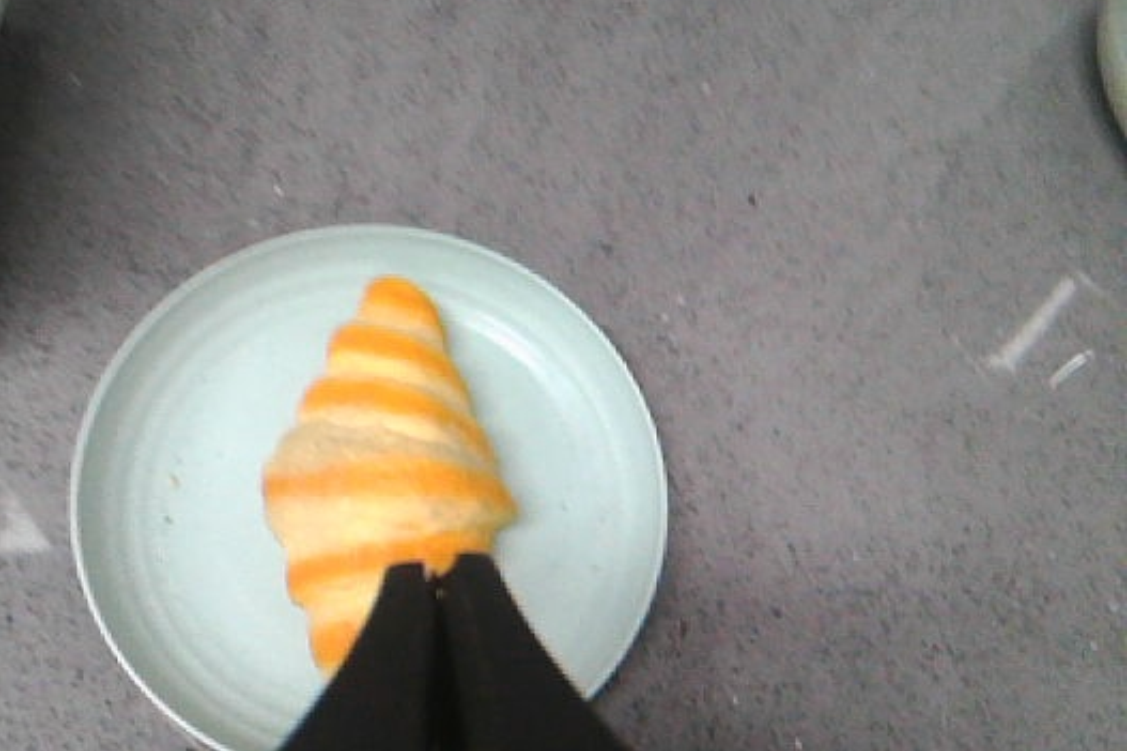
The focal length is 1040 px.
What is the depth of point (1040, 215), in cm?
47.7
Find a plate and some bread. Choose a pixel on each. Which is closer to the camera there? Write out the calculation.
Plate: at (193, 403), depth: about 38.3 cm
Bread: at (383, 473), depth: about 33.3 cm
Comparison: 33.3 < 38.3
Closer: bread
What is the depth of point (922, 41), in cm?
51.9
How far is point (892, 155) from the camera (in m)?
0.483
